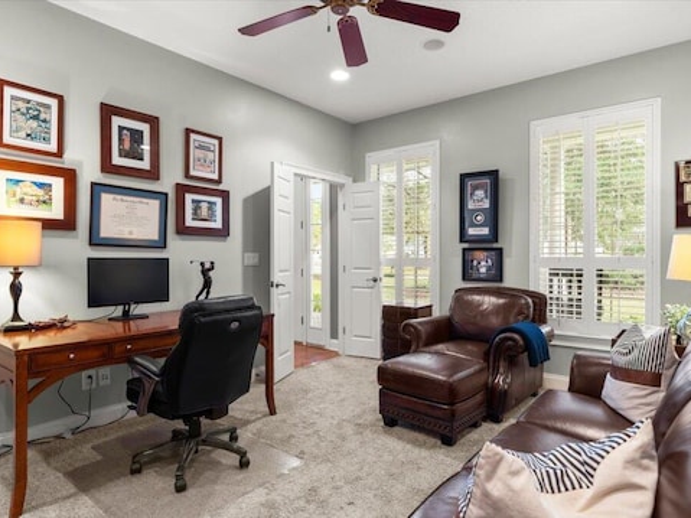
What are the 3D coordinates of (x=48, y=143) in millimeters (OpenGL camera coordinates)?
(-2003, 779, -2971)

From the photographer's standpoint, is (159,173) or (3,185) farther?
(159,173)

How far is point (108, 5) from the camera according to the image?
9.90ft

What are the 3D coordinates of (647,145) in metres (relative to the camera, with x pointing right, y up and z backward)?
(2.58, 0.97, -3.62)

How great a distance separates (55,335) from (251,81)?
2930 mm

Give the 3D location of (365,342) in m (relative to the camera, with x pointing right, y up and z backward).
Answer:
(0.25, -1.01, -5.19)

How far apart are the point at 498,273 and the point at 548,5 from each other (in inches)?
95.1

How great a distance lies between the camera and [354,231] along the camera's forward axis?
5308 millimetres

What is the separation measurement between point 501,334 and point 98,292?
2.81 m

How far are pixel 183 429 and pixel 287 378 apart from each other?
1472 millimetres

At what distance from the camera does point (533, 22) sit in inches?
125

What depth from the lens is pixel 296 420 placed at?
3200 mm

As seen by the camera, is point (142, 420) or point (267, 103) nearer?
point (142, 420)

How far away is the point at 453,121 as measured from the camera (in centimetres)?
479

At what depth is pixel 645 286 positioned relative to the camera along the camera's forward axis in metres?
3.63

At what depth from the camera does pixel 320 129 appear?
204 inches

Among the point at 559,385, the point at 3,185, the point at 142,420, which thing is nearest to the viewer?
the point at 3,185

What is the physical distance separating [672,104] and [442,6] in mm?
2160

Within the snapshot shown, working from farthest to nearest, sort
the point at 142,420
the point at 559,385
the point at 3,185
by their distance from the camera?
1. the point at 559,385
2. the point at 142,420
3. the point at 3,185

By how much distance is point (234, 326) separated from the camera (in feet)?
7.77

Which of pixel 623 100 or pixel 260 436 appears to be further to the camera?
pixel 623 100

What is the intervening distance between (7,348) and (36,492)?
2.54ft

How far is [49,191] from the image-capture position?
117 inches
